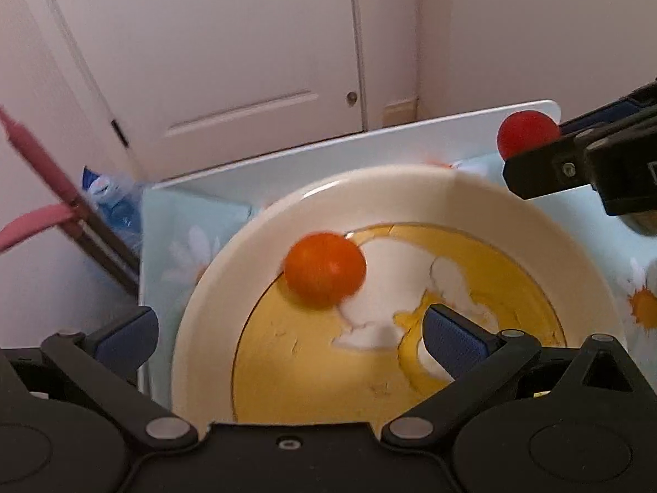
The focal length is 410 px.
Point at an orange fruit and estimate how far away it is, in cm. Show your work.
Pixel: (324, 267)
Edge pixels: (287, 288), (362, 250)
Apparent size = sqrt((362 - 287)**2 + (288 - 250)**2) = 84 px
Physical size ~ 4.0 cm
Depth = focal length * physical size / apparent size = 410 * 4.0 / 84 = 19.5 cm
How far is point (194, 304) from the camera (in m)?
0.184
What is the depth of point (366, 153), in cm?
23.6
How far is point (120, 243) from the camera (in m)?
0.430
